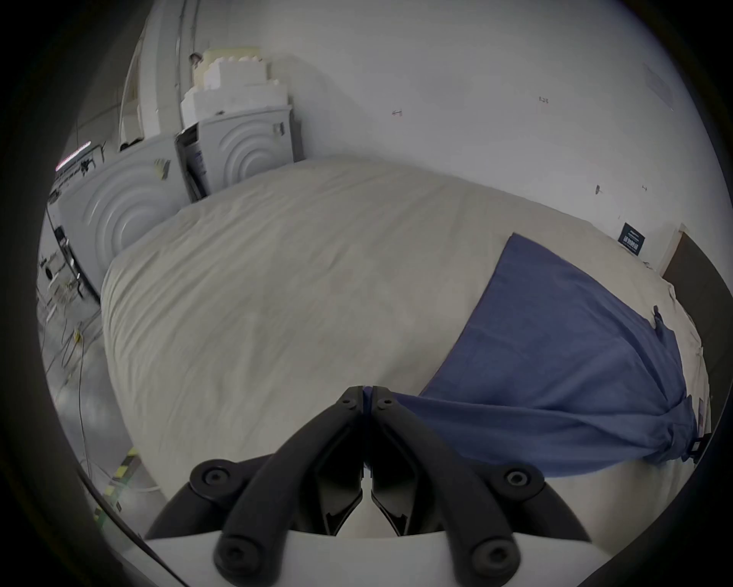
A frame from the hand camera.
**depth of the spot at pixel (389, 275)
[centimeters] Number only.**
28.0

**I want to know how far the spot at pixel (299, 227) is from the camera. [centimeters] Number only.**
37.6

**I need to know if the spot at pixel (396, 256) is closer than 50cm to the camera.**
yes

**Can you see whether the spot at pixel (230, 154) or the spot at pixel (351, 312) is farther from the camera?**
spot at pixel (230, 154)

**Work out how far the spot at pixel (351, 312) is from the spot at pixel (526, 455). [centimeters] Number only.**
22.6

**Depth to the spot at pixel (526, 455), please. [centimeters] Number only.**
11.4

